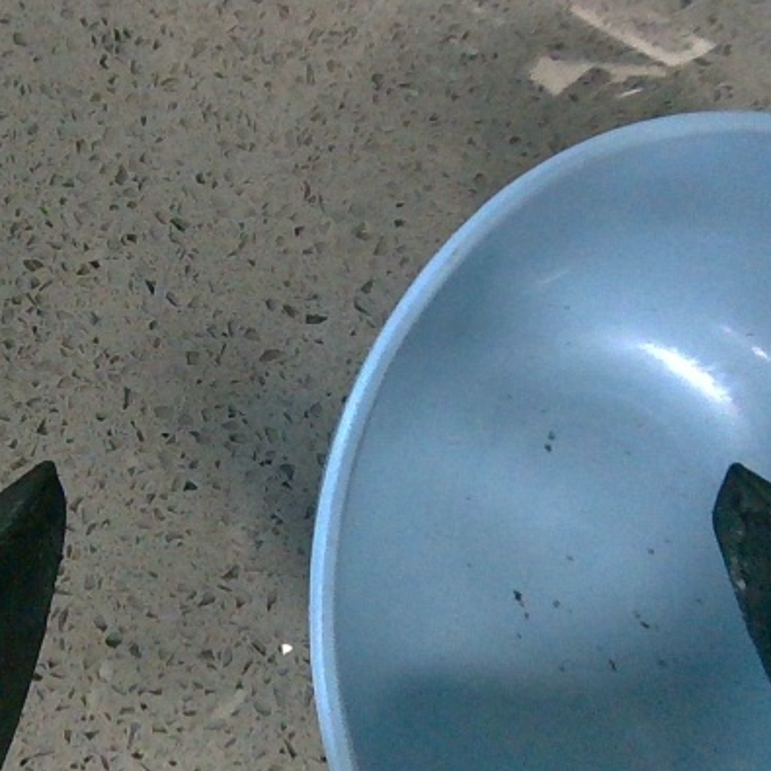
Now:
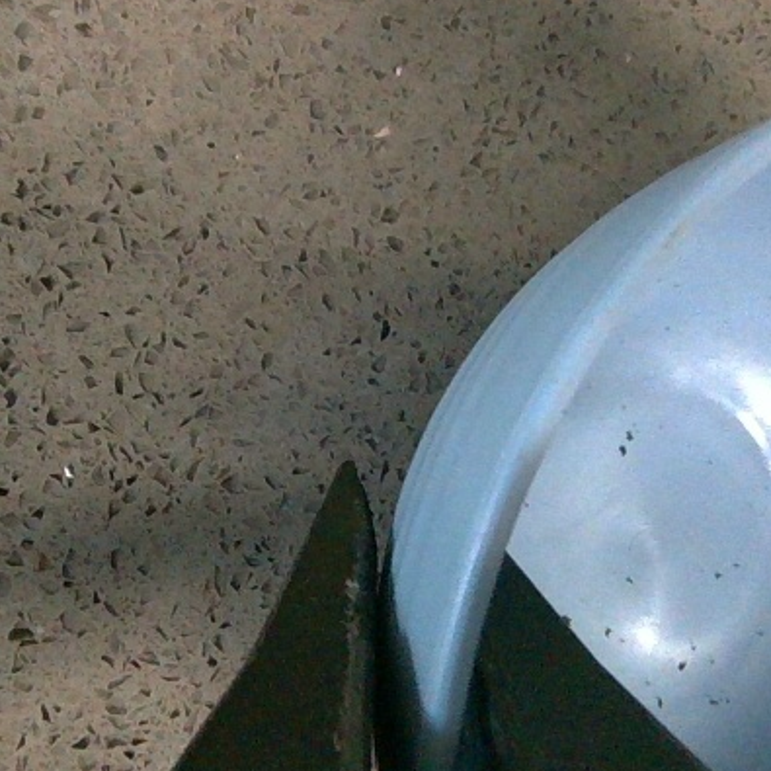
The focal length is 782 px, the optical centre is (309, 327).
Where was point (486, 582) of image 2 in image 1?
on the gripper
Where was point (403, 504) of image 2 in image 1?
on the gripper
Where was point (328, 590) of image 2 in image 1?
on the gripper
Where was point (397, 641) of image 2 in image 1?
on the gripper
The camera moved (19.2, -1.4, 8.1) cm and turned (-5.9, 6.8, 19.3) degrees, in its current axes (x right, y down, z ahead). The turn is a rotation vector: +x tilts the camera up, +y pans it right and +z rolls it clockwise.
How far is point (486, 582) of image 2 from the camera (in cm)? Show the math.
Match in image 1: it moves with the camera, so can't triangulate
Depth by eye ≈ 6.4 cm
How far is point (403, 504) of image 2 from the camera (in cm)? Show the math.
Match in image 1: it moves with the camera, so can't triangulate
Depth by eye ≈ 8.2 cm
